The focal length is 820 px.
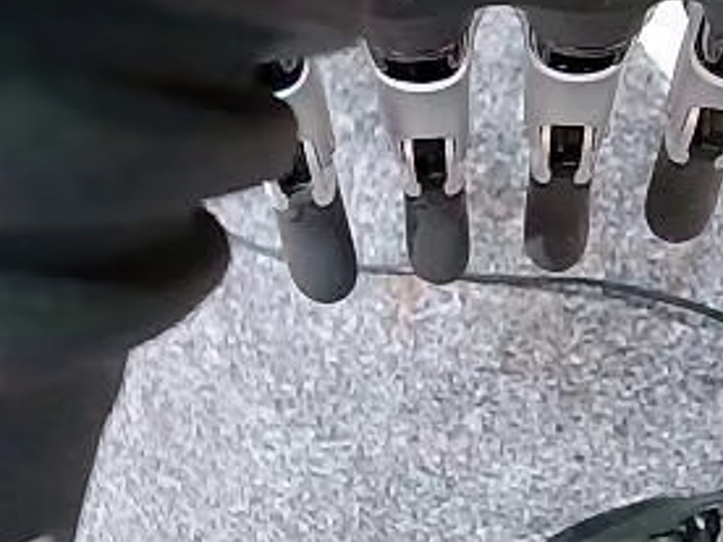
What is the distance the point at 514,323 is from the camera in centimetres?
57.7

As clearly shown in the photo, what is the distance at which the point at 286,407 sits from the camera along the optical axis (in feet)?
2.04

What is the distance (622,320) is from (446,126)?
1.451ft

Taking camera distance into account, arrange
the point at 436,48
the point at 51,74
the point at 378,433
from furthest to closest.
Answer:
the point at 378,433
the point at 436,48
the point at 51,74

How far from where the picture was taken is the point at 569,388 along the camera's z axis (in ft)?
1.81

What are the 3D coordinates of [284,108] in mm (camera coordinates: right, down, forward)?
(-6, -12, 70)

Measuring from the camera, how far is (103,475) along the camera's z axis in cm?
66.1

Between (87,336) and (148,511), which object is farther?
(148,511)

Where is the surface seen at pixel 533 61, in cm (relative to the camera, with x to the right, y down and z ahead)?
(2.8, -3.3, 14.1)

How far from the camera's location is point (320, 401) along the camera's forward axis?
24.19 inches

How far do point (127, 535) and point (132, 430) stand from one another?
0.269 feet

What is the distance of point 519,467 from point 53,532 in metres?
0.52

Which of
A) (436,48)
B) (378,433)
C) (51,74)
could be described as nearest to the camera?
(51,74)

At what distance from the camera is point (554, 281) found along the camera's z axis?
573mm

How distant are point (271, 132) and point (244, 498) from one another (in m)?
0.59

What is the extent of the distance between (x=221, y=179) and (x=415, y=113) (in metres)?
0.08

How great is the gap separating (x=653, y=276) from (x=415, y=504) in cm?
23.2

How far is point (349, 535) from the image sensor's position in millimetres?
586

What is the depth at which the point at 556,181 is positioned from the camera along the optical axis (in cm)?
15.9

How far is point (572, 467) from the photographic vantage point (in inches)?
21.28

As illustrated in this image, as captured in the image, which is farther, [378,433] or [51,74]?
[378,433]

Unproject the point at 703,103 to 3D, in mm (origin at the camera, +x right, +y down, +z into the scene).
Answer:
(58, -28, 141)

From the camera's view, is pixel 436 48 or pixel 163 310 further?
pixel 436 48
